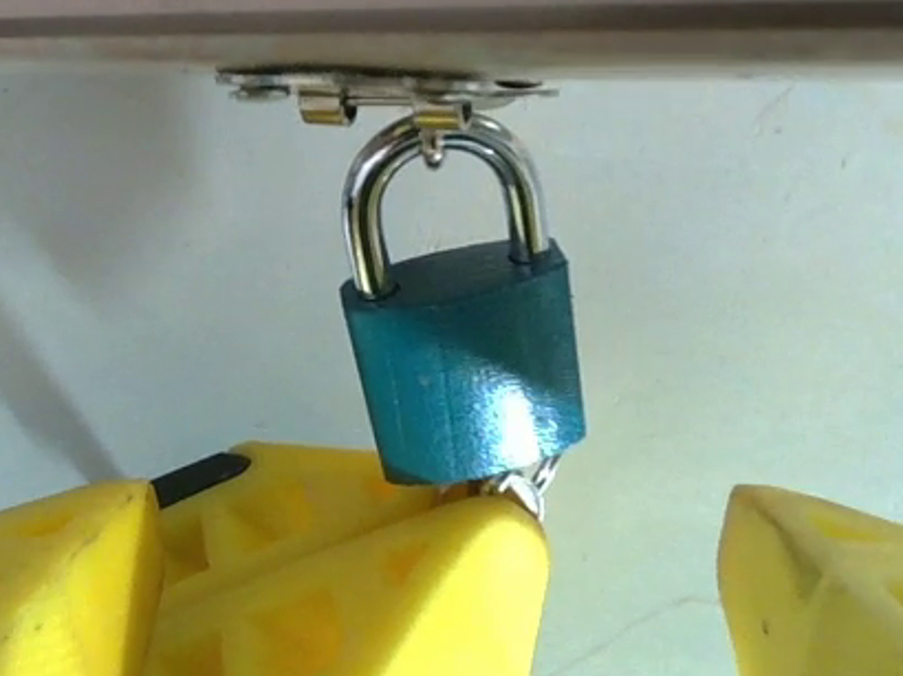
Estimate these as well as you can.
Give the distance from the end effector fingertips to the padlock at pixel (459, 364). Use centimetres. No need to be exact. 2cm.
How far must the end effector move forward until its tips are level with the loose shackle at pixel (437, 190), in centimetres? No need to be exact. 6cm.
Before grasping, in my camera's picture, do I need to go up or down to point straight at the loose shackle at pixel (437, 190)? Up.
